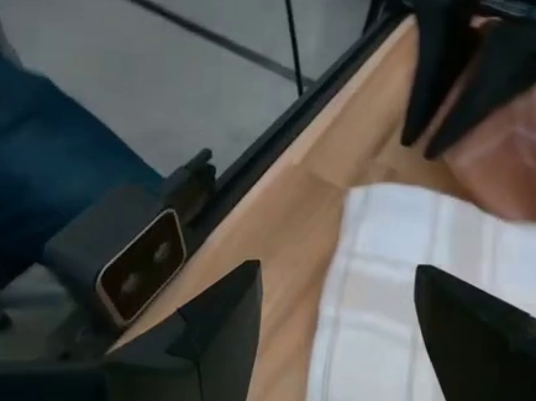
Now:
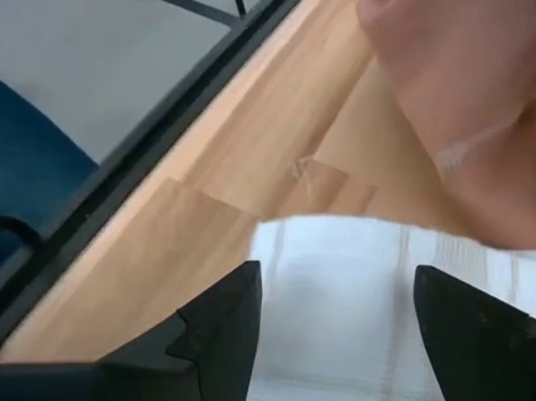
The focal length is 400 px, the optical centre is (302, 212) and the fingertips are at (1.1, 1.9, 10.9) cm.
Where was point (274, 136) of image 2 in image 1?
[352, 144]
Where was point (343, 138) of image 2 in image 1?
[395, 149]
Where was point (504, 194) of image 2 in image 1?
[498, 187]
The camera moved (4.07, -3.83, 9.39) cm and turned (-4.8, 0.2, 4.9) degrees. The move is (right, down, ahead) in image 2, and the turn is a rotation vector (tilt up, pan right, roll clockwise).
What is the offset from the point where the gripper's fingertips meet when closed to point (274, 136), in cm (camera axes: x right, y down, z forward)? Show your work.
In image 1: (352, 144)
Lens distortion: small
Corrected for the turn = (352, 144) rotated by (4.8, -0.2, -4.9) degrees = (344, 105)
Parallax in x = 344 - 274 = 70 px
Pixels from centre = 344 - 302 = 42 px
Depth = (focal length * move right - pixels from centre * move ahead) / parallax = (400 * 4.07 - 42 * 9.39) / 70 = (1628 - 394.38) / 70 = 1233.62 / 70 = 17.6 cm
Right of the camera = (x - centre x) * depth / focal length = (274 - 302) * 17.6 / 400 = -1.2 cm
Down from the camera = (y - centre y) * depth / focal length = (136 - 212) * 17.6 / 400 = -3.3 cm
Offset = (right, down, depth) - fingertips = (-1.2, -3.3, 17.6) - (1.1, 1.9, 10.9) = (-2.3, -5.2, 6.7) cm
Would the fingertips close on that exact spot? no
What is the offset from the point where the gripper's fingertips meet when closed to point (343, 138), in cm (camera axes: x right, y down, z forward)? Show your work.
In image 1: (395, 149)
Lens distortion: small
Corrected for the turn = (395, 149) rotated by (4.8, -0.2, -4.9) degrees = (388, 106)
Parallax in x = 388 - 343 = 45 px
Pixels from centre = 388 - 302 = 86 px
Depth = (focal length * move right - pixels from centre * move ahead) / parallax = (400 * 4.07 - 86 * 9.39) / 45 = (1628 - 807.54) / 45 = 820.46 / 45 = 18.2 cm
Right of the camera = (x - centre x) * depth / focal length = (343 - 302) * 18.2 / 400 = 1.9 cm
Down from the camera = (y - centre y) * depth / focal length = (138 - 212) * 18.2 / 400 = -3.4 cm
Offset = (right, down, depth) - fingertips = (1.9, -3.4, 18.2) - (1.1, 1.9, 10.9) = (0.8, -5.3, 7.3) cm
Would the fingertips close on that exact spot? no
